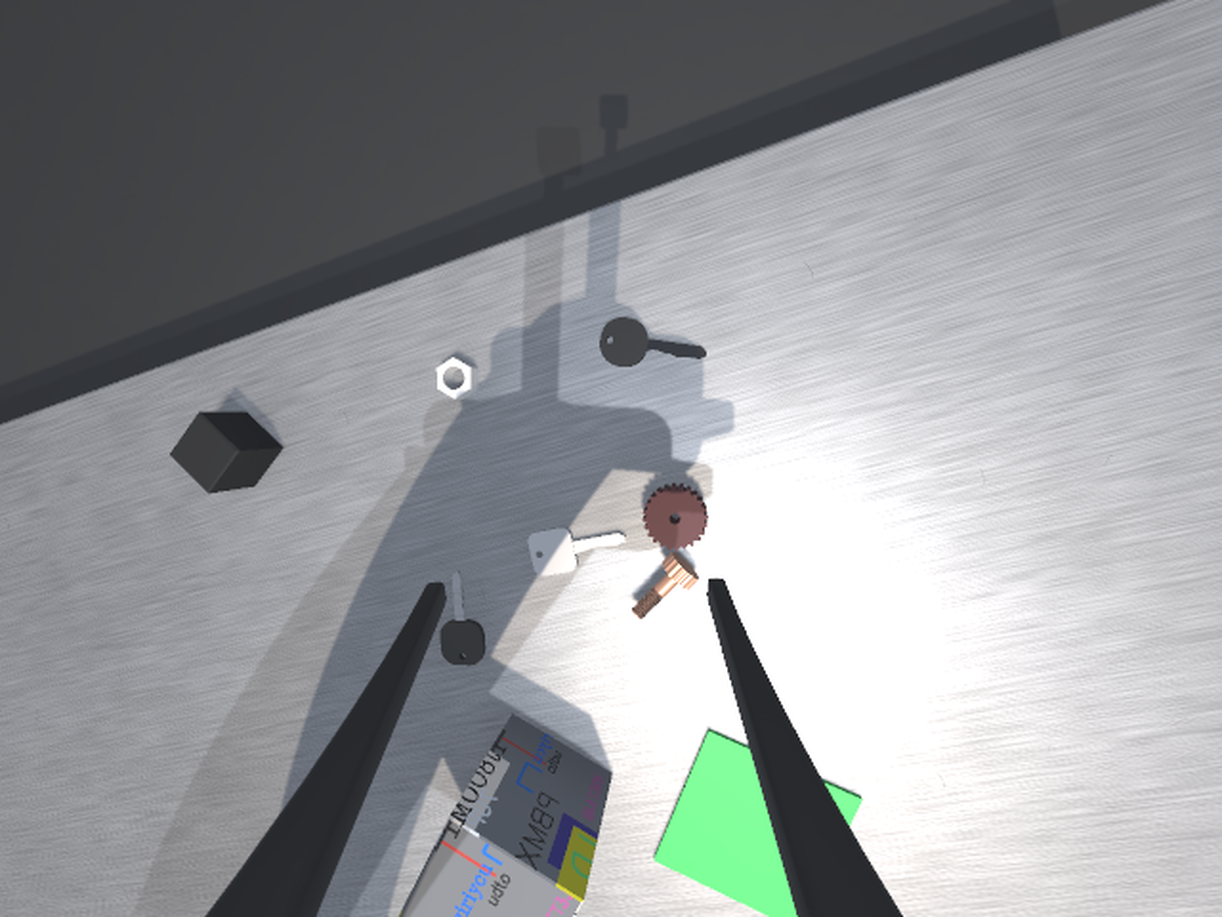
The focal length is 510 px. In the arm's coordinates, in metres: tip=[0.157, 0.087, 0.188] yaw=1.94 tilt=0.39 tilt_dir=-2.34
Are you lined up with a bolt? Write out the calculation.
Bolt: at (665, 583)
Spot straight below the gripper: (619, 527)
Gap right in the picture ≈ 0.025 m
Gap up in the picture ≈ -0.026 m
Picture right, in the arm's axes = (cos(yaw), sin(yaw)) = (cos(1.94), sin(1.94)) = (-0.361, 0.933)
Picture up, in the arm's axes = (-sin(yaw), cos(yaw)) = (-0.933, -0.361)
Move = gap right * picture right + gap up * picture up = 0.025 * (-0.361, 0.933) + (-0.026) * (-0.933, -0.361) = (0.015, 0.033) m
New position = tip + move = (0.157, 0.087) + (0.015, 0.033) = (0.172, 0.120) m
Length of the move = sqrt(0.015^2 + 0.033^2) = 0.036 m
Lined up (within 0.02 m)? 0.036 >= 0.02, so no
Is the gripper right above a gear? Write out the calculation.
Gear: at (674, 528)
Spot straight below the gripper: (619, 527)
Gap right in the picture ≈ 0.030 m
Gap up in the picture ≈ 0.003 m
Picture right, in the arm's axes = (cos(yaw), sin(yaw)) = (cos(1.94), sin(1.94)) = (-0.361, 0.933)
Picture up, in the arm's axes = (-sin(yaw), cos(yaw)) = (-0.933, -0.361)
Move = gap right * picture right + gap up * picture up = 0.030 * (-0.361, 0.933) + 0.003 * (-0.933, -0.361) = (-0.014, 0.027) m
New position = tip + move = (0.157, 0.087) + (-0.014, 0.027) = (0.143, 0.114) m
Length of the move = sqrt((-0.014)^2 + 0.027^2) = 0.030 m
Lined up (within 0.02 m)? 0.030 >= 0.02, so no
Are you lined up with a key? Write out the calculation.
Key: at (564, 549)
Spot straight below the gripper: (619, 527)
Gap right in the picture ≈ -0.030 m
Gap up in the picture ≈ -0.012 m
Picture right, in the arm's axes = (cos(yaw), sin(yaw)) = (cos(1.94), sin(1.94)) = (-0.361, 0.933)
Picture up, in the arm's axes = (-sin(yaw), cos(yaw)) = (-0.933, -0.361)
Move = gap right * picture right + gap up * picture up = -0.030 * (-0.361, 0.933) + (-0.012) * (-0.933, -0.361) = (0.022, -0.024) m
New position = tip + move = (0.157, 0.087) + (0.022, -0.024) = (0.179, 0.063) m
Length of the move = sqrt(0.022^2 + (-0.024)^2) = 0.033 m
Lined up (within 0.02 m)? 0.033 >= 0.02, so no
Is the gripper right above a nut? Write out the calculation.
Nut: at (447, 379)
Spot straight below the gripper: (619, 527)
Gap right in the picture ≈ -0.093 m
Gap up in the picture ≈ 0.081 m
Picture right, in the arm's axes = (cos(yaw), sin(yaw)) = (cos(1.94), sin(1.94)) = (-0.361, 0.933)
Picture up, in the arm's axes = (-sin(yaw), cos(yaw)) = (-0.933, -0.361)
Move = gap right * picture right + gap up * picture up = -0.093 * (-0.361, 0.933) + 0.081 * (-0.933, -0.361) = (-0.042, -0.116) m
New position = tip + move = (0.157, 0.087) + (-0.042, -0.116) = (0.115, -0.029) m
Length of the move = sqrt((-0.042)^2 + (-0.116)^2) = 0.123 m
Lined up (within 0.02 m)? 0.123 >= 0.02, so no
